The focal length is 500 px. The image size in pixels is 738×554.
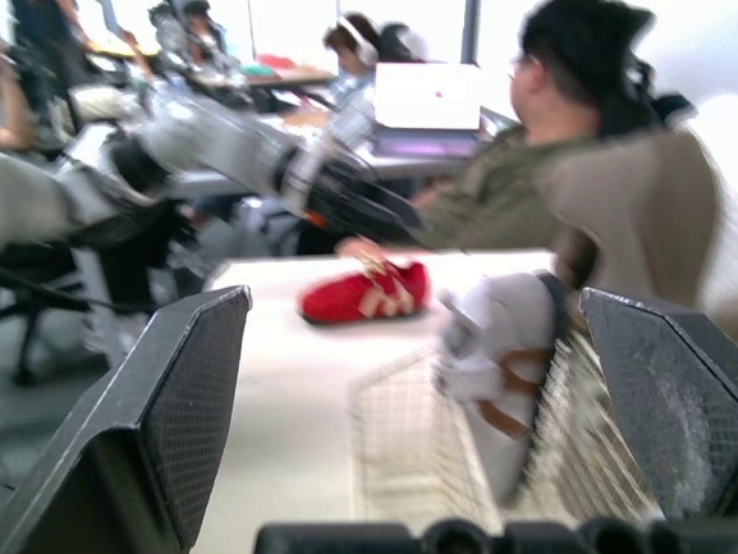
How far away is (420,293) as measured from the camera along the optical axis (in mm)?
610

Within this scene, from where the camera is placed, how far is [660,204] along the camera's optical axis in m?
0.249

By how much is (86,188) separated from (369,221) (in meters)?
0.243

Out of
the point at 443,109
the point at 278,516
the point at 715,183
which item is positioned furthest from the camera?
the point at 443,109

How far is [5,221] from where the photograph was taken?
1.240ft

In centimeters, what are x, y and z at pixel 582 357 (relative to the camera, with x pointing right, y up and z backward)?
(13.2, -5.0, -30.3)

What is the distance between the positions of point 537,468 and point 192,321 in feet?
1.204

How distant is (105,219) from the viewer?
445 mm

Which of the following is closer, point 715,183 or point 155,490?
point 155,490

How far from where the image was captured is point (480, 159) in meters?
0.934

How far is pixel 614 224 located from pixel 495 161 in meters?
0.684

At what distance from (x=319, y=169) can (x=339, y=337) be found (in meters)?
0.220

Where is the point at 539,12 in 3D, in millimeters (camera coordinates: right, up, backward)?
(296, 462, -857)

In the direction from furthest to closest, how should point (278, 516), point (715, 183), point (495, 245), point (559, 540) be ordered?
1. point (495, 245)
2. point (278, 516)
3. point (715, 183)
4. point (559, 540)

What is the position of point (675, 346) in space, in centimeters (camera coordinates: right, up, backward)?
(4.6, -1.0, -7.2)

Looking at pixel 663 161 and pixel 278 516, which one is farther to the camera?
pixel 278 516

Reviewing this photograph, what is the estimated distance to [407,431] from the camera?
426 mm

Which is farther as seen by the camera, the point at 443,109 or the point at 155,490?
the point at 443,109

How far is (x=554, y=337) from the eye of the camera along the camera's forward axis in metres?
0.303

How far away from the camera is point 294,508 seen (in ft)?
1.224

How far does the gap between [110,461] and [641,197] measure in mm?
263

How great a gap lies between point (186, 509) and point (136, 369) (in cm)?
2.1

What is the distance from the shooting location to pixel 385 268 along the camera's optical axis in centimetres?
60.7
